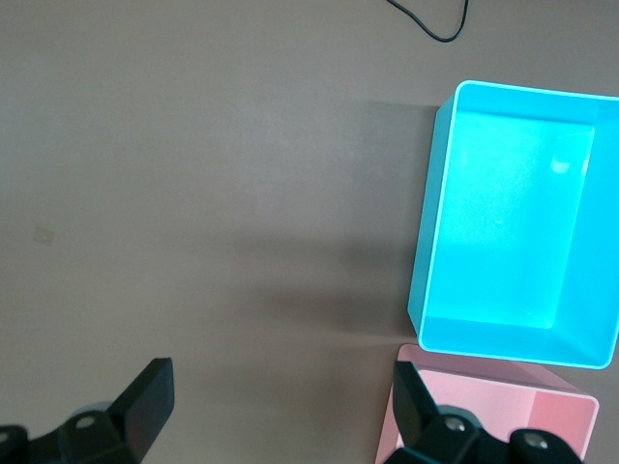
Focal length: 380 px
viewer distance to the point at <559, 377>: 0.565 m.
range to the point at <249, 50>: 0.509 m.
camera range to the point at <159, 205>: 0.540 m.
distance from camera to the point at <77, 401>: 0.585 m.
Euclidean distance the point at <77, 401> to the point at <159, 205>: 0.343 m.
